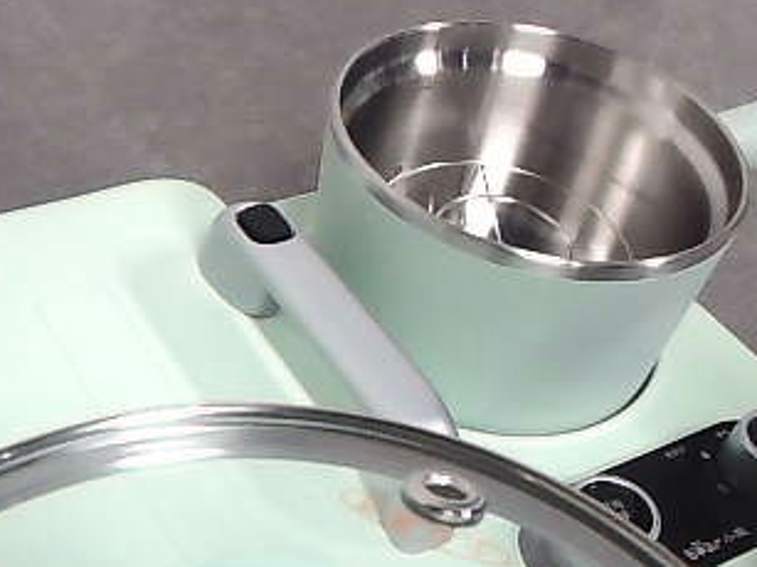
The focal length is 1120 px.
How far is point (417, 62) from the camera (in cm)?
46.1
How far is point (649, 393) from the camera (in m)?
0.45
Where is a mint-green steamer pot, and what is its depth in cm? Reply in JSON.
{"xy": [531, 198], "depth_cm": 48.4}
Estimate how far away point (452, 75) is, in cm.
46.8
